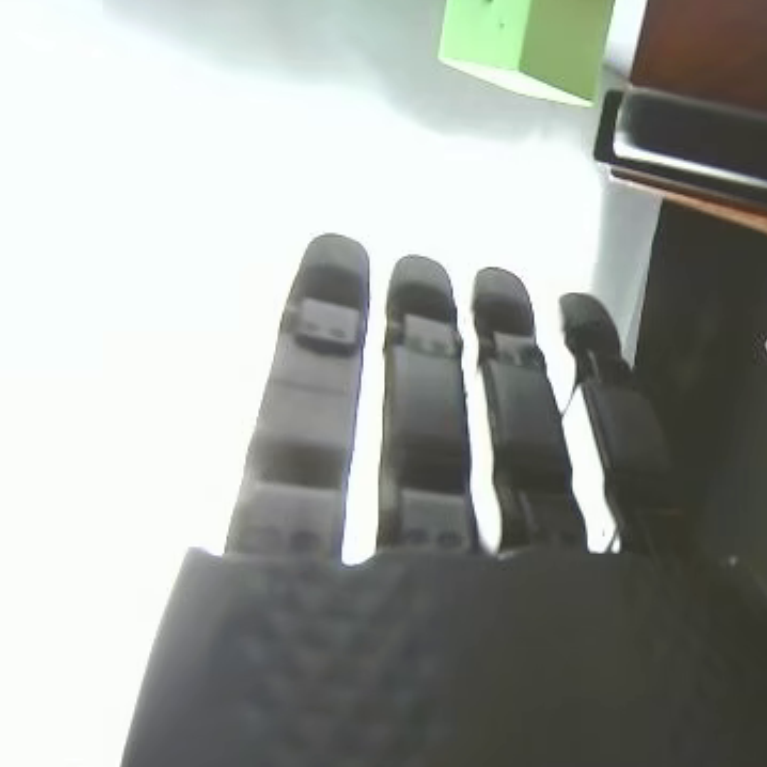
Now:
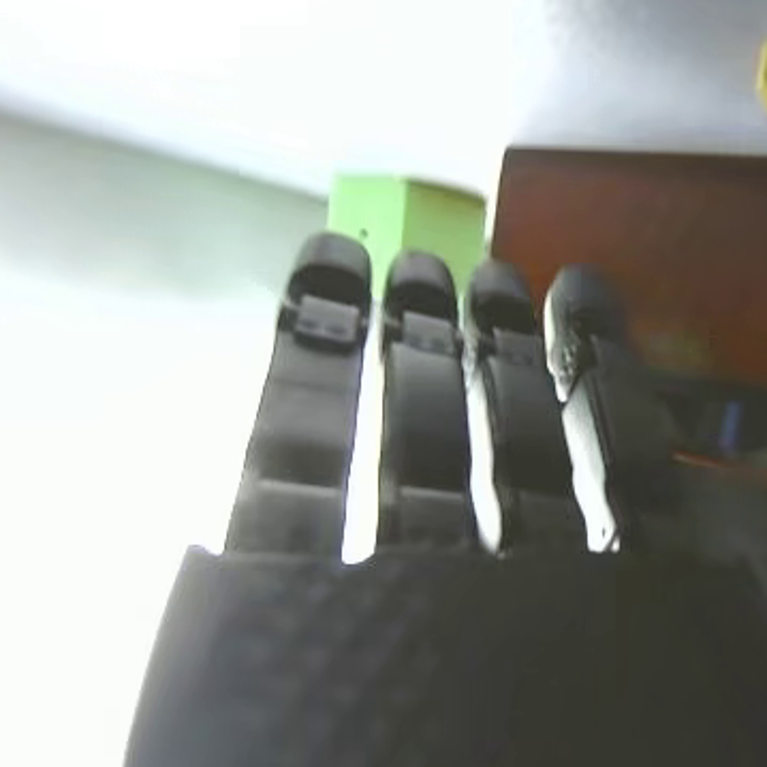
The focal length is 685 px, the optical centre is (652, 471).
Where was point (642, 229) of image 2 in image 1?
out of view
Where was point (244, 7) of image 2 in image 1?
out of view
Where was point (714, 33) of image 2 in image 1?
out of view
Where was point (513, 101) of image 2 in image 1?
out of view
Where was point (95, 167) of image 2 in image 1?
out of view
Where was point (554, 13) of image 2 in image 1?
out of view
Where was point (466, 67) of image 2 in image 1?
out of view
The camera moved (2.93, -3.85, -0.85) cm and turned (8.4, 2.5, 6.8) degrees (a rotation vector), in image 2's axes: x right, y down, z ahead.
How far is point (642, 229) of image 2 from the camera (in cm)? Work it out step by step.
Match in image 1: out of view, so can't triangulate
Estimated depth ≈ 20.6 cm
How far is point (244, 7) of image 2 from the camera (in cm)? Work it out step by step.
Match in image 1: out of view, so can't triangulate
Estimated depth ≈ 14.7 cm
